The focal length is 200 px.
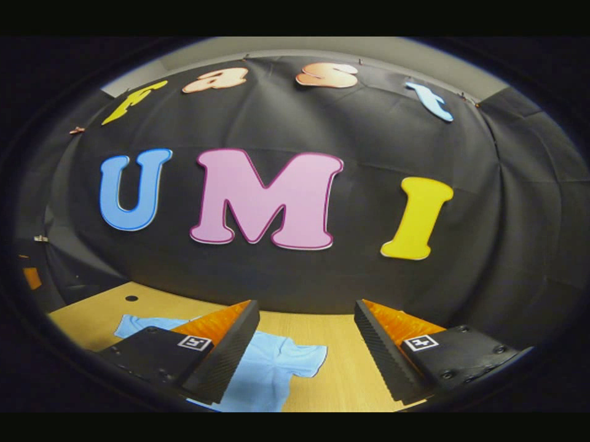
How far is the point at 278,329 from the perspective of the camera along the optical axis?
0.518m

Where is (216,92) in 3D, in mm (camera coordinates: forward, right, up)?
(414, -234, 419)

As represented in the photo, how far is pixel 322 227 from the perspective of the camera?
47.9cm

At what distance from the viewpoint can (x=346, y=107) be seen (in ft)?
1.360

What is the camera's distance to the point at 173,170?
46.0cm

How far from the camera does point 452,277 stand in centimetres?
50.2

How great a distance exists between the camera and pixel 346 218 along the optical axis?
1.558ft

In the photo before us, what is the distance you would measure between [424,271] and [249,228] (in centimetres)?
54.6

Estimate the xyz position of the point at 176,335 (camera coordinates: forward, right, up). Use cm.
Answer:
(6.9, -6.2, -6.5)

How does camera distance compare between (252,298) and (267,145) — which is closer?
(267,145)

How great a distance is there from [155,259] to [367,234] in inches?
26.02

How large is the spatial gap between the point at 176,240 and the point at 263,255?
0.268m

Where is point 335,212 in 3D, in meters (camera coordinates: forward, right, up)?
(0.473, 0.099, 0.025)

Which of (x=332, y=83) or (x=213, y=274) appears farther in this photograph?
(x=213, y=274)

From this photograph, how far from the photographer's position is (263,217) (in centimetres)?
47.5

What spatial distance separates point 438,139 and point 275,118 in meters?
0.474

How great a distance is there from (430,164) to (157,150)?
2.631ft

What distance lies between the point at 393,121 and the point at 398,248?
15.79 inches

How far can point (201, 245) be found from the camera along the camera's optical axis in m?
0.496

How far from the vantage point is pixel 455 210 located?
46.0 cm

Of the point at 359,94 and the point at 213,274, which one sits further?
the point at 213,274
